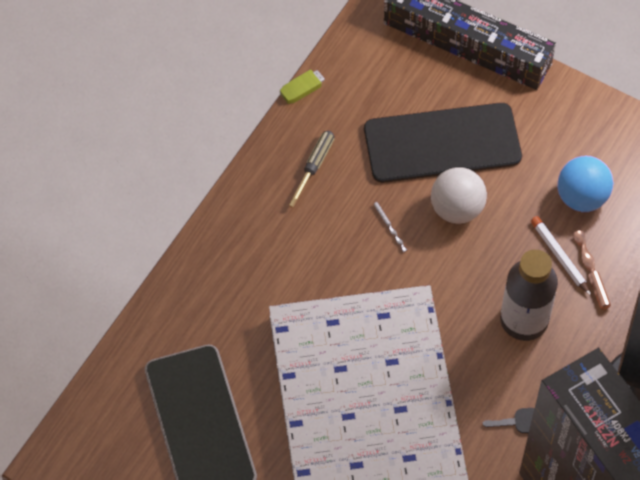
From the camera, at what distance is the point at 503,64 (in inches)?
80.56

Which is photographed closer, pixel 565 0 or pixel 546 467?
pixel 546 467

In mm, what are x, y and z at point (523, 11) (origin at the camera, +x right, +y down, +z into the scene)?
(326, -366, 3075)

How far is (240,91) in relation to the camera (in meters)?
3.003

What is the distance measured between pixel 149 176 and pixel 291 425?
1.140 meters

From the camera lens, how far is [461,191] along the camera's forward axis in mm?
1933

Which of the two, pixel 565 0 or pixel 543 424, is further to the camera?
pixel 565 0

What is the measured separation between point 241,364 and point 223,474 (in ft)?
0.396

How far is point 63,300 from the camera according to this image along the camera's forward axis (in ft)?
9.277

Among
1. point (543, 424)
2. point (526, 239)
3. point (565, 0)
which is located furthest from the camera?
point (565, 0)

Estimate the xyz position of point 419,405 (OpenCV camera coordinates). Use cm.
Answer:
(9.6, 16.0, 185.7)

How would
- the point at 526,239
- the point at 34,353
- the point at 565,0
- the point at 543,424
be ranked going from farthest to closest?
the point at 565,0 > the point at 34,353 > the point at 526,239 > the point at 543,424

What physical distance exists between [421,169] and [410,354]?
0.722 ft

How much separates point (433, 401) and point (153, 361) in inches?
10.98

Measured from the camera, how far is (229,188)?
1999 millimetres

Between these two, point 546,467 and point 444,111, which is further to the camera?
point 444,111

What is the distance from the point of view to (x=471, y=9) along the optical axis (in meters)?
2.054

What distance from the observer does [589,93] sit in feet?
6.740

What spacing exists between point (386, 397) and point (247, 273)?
0.203 meters

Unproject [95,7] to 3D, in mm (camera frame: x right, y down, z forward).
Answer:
(-360, -373, 3080)

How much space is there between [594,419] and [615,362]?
0.772 ft

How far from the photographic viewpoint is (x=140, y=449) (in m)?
1.859

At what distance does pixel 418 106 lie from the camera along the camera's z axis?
6.715 ft
